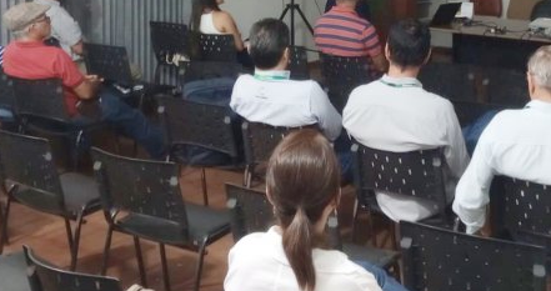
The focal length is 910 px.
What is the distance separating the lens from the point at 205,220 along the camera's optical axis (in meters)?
3.56

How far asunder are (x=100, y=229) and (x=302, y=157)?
283cm

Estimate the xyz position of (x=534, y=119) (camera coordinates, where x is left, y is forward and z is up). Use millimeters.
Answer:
(-864, 2985, 87)

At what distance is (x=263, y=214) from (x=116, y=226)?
33.8 inches

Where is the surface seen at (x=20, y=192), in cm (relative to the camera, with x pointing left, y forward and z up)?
(108, 399, -20)

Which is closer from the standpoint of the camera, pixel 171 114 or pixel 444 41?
pixel 171 114

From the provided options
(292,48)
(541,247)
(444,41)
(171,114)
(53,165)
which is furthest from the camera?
(444,41)

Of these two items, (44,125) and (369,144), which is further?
(44,125)

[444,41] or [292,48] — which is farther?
[444,41]

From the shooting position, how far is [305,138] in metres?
2.06

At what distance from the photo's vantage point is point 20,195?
3.97 m

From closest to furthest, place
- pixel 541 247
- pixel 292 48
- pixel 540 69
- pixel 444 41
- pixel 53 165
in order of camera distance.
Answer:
1. pixel 541 247
2. pixel 540 69
3. pixel 53 165
4. pixel 292 48
5. pixel 444 41

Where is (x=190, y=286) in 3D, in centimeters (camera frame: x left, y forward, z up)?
(36, 398, -60)

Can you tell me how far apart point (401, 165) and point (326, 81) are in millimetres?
1935

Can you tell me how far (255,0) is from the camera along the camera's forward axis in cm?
861

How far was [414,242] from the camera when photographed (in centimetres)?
270

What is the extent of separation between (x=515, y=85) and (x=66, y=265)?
2.50m

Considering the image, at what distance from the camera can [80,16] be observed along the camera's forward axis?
725 cm

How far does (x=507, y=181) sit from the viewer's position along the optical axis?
3076mm

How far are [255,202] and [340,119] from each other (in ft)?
4.15

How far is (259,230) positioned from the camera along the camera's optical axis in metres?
3.02

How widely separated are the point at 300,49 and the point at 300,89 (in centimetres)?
204

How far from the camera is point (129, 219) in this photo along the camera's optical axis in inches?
143
